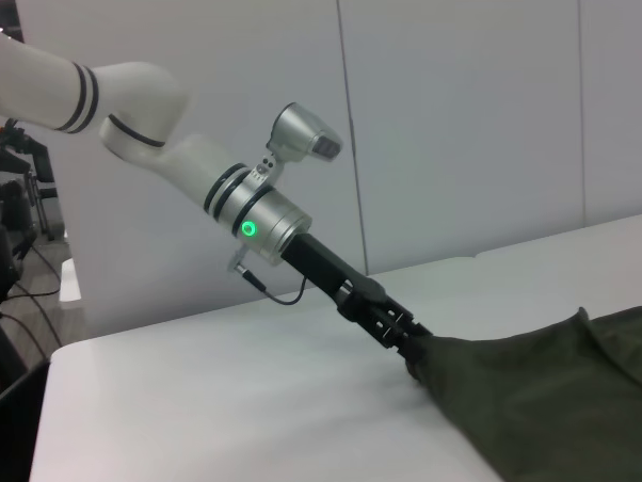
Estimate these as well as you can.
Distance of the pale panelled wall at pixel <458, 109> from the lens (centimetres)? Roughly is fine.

About 95 centimetres.

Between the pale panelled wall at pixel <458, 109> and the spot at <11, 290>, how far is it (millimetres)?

Around 1264 millimetres, point to point.

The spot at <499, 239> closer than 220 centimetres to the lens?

yep

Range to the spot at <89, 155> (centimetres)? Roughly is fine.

The depth is 83 centimetres.

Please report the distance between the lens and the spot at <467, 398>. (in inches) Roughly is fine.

Roughly 22 inches.

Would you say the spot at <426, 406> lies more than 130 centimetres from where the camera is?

nope

